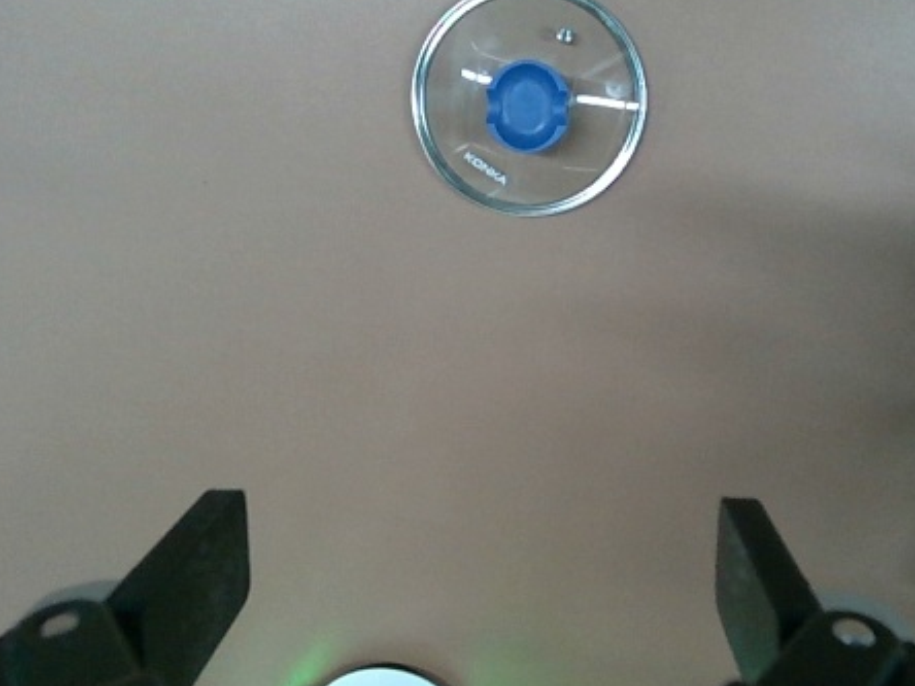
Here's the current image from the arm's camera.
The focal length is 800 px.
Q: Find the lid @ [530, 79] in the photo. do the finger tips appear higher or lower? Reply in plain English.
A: In the photo, the finger tips appear lower than the lid @ [530, 79].
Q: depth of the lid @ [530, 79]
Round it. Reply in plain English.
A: The image puts the lid @ [530, 79] at a depth of 53 centimetres.
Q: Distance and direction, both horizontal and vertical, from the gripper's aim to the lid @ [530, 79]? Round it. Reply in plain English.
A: To point right at the lid @ [530, 79], I need to shift 1 centimetre right and 14 centimetres up.
